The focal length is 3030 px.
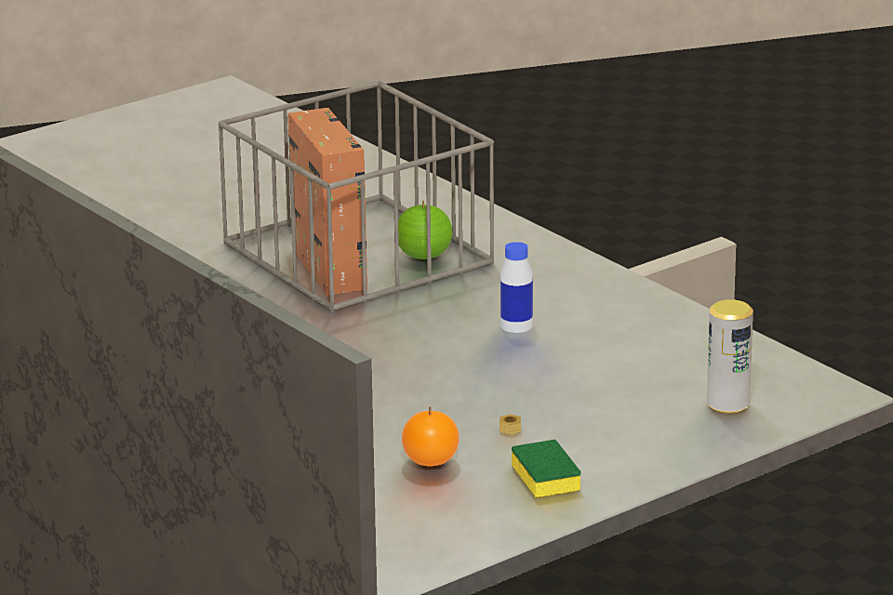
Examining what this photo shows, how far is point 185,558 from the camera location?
3577mm

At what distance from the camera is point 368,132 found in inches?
268.53

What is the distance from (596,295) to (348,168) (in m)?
0.375

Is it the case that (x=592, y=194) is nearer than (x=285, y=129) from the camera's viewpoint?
No

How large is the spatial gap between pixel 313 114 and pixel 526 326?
431mm

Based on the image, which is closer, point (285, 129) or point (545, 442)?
point (545, 442)

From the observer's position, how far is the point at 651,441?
3664 mm

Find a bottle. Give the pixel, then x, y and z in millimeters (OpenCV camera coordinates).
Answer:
(516,289), at (91, -10, 3916)

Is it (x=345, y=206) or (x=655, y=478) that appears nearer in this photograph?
(x=655, y=478)

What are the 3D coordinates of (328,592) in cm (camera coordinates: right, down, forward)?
(-13.0, 32.5, 333.0)

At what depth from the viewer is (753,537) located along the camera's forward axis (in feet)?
16.837

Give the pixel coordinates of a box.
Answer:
[331,165]

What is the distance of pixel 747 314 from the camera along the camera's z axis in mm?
3677

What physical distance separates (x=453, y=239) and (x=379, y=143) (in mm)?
203

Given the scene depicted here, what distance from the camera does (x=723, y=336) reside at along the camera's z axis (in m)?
3.681

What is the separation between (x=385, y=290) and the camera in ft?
13.270

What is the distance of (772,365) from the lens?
12.619ft

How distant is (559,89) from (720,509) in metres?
2.025

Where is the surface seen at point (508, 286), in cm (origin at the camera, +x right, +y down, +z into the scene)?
(8.0, -1.4, 391.8)
